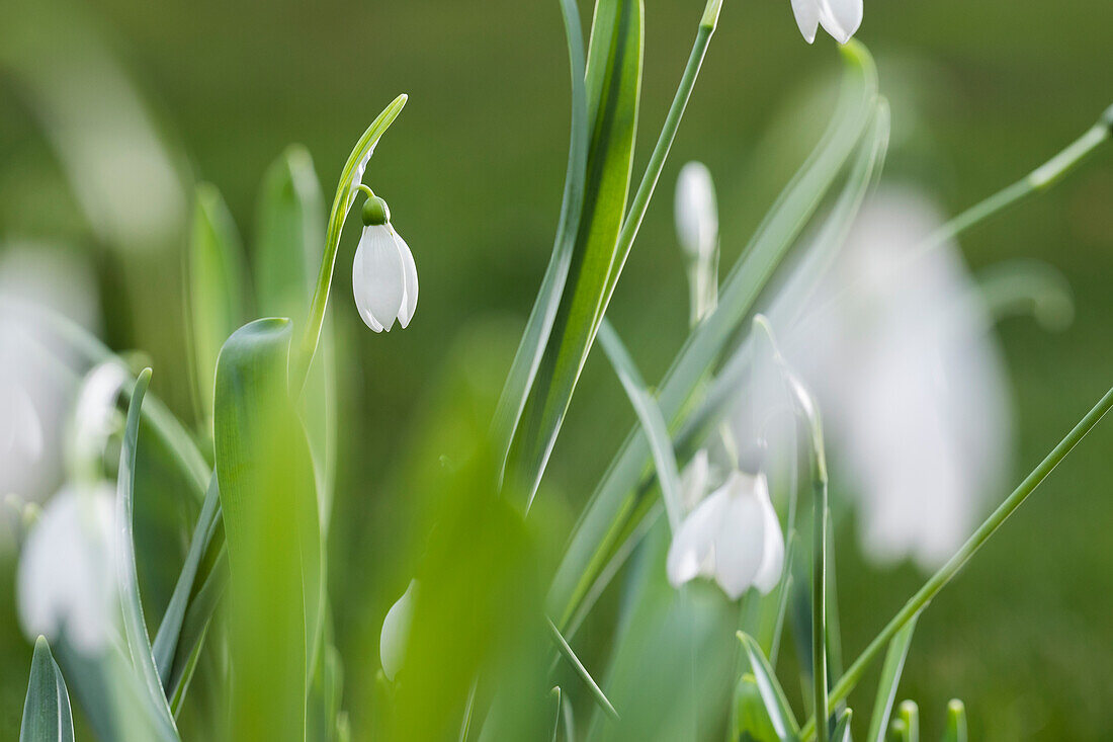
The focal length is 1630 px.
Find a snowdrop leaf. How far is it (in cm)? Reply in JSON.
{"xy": [722, 324], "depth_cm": 26.8}
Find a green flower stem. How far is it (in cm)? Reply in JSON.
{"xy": [334, 241], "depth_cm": 21.2}
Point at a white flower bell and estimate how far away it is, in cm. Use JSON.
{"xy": [70, 571], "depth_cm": 23.1}
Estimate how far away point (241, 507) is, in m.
0.217
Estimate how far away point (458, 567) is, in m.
0.181
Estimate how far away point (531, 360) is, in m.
0.235
